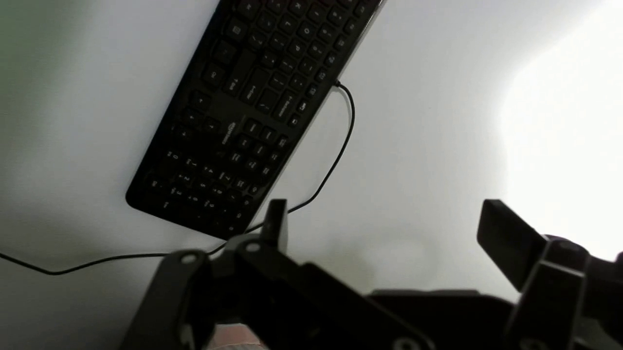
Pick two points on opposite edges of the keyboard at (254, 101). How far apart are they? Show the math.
True size ≈ 13.5 cm
Endpoints: (189, 64), (304, 131)
Size in the image = sqrt((304 - 189)^2 + (131 - 64)^2) = 133 px
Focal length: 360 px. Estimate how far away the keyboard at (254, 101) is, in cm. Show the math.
Distance = focal length * true size / size in the image = 360 * 13.5 / 133 = 36.5 cm
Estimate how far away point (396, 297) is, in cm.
9.5
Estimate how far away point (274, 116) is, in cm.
37.9
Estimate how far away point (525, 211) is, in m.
0.611
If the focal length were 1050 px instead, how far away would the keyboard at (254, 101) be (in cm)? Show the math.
Distance = focal length * true size / size in the image = 1050 * 13.5 / 133 = 106.6 cm
